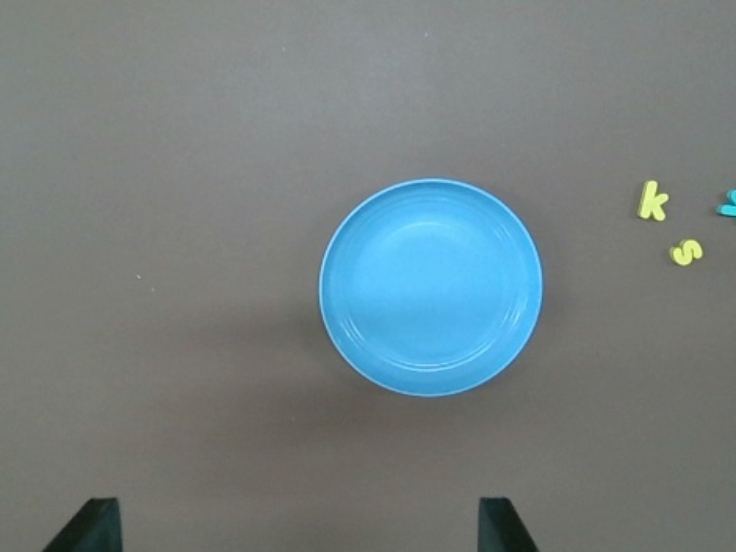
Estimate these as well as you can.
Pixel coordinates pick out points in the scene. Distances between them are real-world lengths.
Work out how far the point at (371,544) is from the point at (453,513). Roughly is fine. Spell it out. nine centimetres
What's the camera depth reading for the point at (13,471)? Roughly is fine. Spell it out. sixty centimetres
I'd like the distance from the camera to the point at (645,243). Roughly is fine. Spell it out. fifty-six centimetres
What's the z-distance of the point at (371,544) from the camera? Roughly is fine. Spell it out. sixty-one centimetres
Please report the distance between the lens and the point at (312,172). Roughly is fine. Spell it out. fifty-five centimetres
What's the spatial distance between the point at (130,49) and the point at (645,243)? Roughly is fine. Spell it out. forty-nine centimetres
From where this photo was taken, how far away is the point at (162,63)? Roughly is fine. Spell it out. fifty-three centimetres
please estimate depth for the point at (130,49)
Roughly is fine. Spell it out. fifty-three centimetres
